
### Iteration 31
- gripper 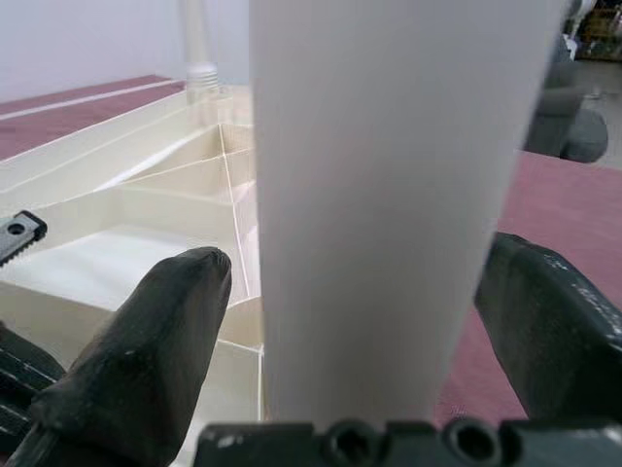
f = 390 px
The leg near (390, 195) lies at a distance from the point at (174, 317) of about 4cm.
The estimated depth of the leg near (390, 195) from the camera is 6cm.
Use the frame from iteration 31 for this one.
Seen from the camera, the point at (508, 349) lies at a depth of 8cm.
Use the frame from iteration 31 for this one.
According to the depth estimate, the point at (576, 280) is 7cm from the camera.

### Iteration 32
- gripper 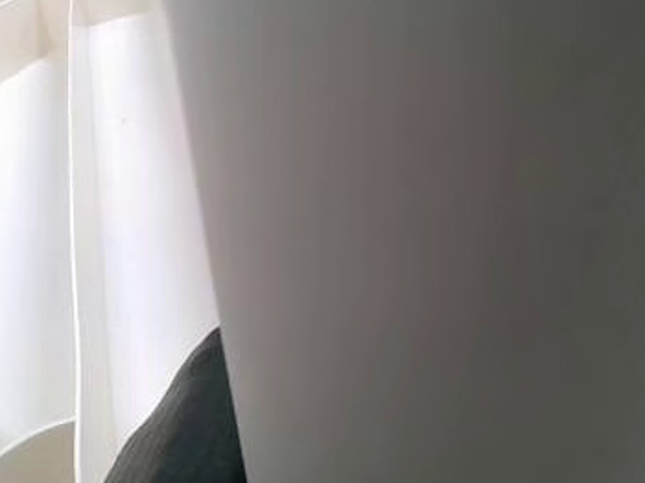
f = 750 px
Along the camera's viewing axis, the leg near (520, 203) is 5cm out.
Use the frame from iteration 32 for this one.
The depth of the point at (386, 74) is 5cm.
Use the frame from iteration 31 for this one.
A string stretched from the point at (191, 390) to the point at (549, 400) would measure 6cm.
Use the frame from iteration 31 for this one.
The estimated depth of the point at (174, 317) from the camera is 7cm.
